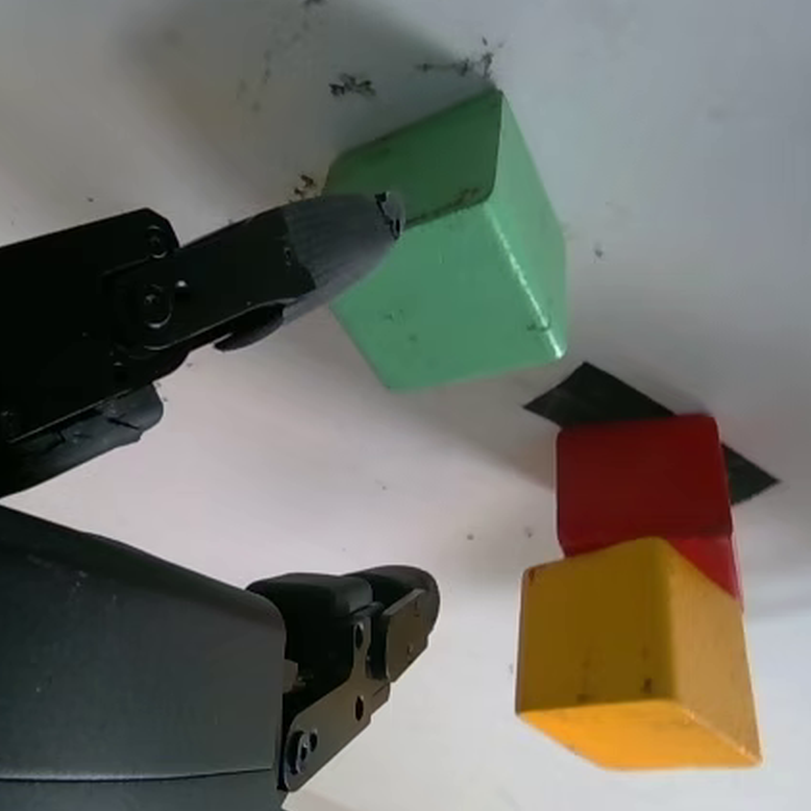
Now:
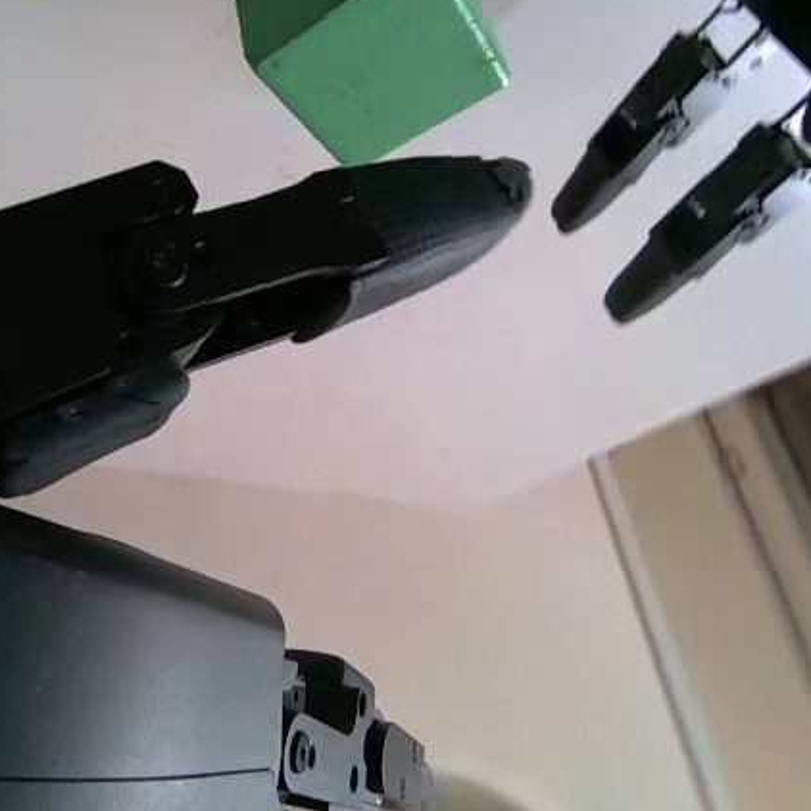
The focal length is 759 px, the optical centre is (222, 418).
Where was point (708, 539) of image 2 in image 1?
out of view
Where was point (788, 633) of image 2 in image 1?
out of view
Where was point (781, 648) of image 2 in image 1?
out of view
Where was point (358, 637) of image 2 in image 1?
out of view
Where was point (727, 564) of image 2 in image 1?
out of view
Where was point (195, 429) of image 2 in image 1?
[346, 789]
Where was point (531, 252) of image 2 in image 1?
[752, 794]
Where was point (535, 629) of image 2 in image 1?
out of view
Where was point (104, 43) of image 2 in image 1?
[354, 558]
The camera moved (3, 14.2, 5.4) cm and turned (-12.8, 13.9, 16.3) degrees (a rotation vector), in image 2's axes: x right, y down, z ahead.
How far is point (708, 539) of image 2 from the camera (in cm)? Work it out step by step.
In image 1: out of view, so can't triangulate
Depth by eye: about 226.9 cm
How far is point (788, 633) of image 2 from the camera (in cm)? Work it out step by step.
In image 1: out of view, so can't triangulate
Depth by eye: about 224.1 cm
